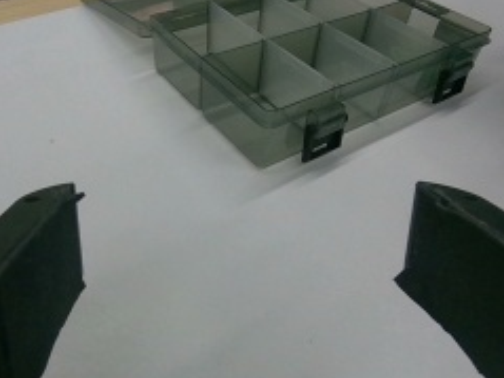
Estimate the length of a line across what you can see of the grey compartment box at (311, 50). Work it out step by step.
Actual size ≈ 21.9 cm
Edge pixels: (165, 77), (474, 21)
Apparent size = √((474 − 165)² + (77 − 21)²) = 314 px
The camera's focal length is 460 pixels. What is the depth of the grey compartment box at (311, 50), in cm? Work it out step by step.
Distance = focal length × actual size / apparent size = 460 × 21.9 / 314 = 32.1 cm
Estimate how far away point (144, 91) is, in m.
0.31
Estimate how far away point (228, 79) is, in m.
0.25
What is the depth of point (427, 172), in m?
0.27
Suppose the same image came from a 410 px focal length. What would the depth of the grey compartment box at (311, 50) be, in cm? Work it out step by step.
Distance = focal length × actual size / apparent size = 410 × 21.9 / 314 = 28.6 cm
